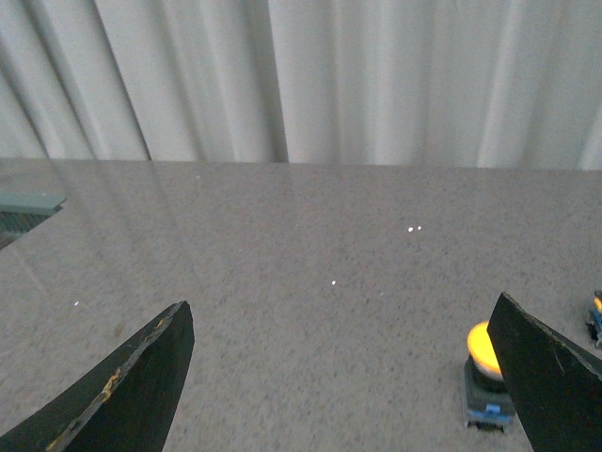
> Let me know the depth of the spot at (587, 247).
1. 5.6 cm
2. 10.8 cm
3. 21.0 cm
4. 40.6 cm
4
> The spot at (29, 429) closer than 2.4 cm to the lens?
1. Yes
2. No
2
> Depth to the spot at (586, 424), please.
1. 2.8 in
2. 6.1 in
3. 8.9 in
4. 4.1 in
1
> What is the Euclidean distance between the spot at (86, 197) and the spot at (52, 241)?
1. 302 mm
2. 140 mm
2
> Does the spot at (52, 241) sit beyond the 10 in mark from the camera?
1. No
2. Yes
2
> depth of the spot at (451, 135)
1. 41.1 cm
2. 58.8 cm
2
